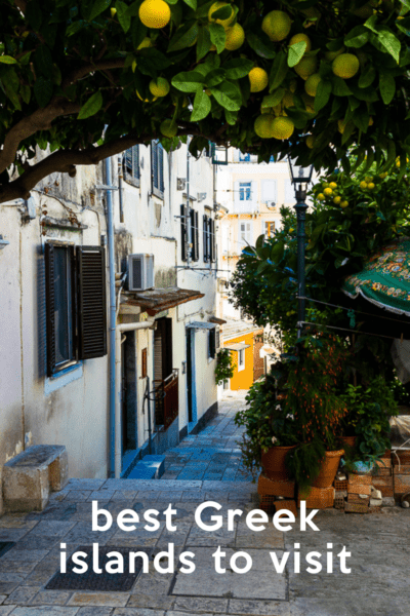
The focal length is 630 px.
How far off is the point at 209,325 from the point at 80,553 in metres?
12.7

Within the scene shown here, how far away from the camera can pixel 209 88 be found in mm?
2104

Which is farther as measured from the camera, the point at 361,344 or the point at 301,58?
the point at 361,344

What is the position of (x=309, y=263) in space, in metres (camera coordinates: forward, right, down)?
(6.62, 1.10, -0.47)

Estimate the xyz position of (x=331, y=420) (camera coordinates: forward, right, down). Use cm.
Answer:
(566, 114, 101)

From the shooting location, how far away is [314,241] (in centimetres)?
651

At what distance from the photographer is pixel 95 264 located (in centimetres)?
844

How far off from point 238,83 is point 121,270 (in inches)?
337

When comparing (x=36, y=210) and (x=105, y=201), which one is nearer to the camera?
(x=36, y=210)

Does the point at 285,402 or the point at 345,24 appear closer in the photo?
the point at 345,24

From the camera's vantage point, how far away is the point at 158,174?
13.6 meters

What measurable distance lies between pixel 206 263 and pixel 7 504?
14.5 m

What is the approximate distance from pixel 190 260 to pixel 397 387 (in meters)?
10.5

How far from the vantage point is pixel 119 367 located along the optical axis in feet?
32.9

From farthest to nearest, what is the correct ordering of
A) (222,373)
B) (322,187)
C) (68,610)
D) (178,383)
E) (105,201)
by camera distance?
(222,373), (178,383), (105,201), (322,187), (68,610)

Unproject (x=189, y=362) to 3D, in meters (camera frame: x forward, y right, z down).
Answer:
(17.83, -0.45, 1.56)

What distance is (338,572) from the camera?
460cm

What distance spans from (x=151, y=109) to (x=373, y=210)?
382 centimetres

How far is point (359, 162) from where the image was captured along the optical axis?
270 centimetres

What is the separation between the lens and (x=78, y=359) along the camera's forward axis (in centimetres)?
812

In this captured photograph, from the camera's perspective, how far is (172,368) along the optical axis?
14.9 m

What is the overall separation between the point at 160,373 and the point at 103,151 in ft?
36.2

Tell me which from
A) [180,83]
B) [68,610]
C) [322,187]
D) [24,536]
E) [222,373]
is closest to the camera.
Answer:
[180,83]
